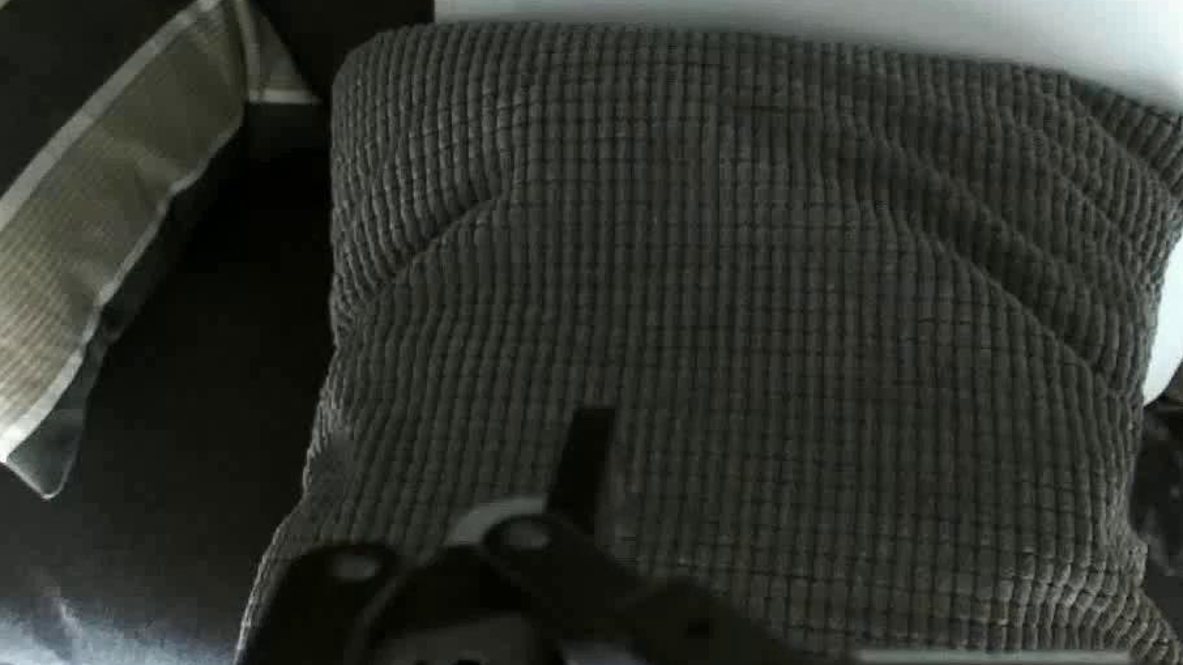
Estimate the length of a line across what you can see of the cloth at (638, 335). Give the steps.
True size ≈ 47.5 cm
Edge pixels: (332, 320), (1146, 361)
Size in pixels = √((1146 − 332)² + (361 − 320)²) = 815 px
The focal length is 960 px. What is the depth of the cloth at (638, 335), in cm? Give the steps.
Depth = focal length × true size / size in pixels = 960 × 47.5 / 815 = 56.0 cm
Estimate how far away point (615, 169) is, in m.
0.534
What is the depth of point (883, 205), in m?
0.533
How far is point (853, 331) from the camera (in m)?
0.509
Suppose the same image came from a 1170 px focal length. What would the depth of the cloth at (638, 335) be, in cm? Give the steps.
Depth = focal length × true size / size in pixels = 1170 × 47.5 / 815 = 68.2 cm
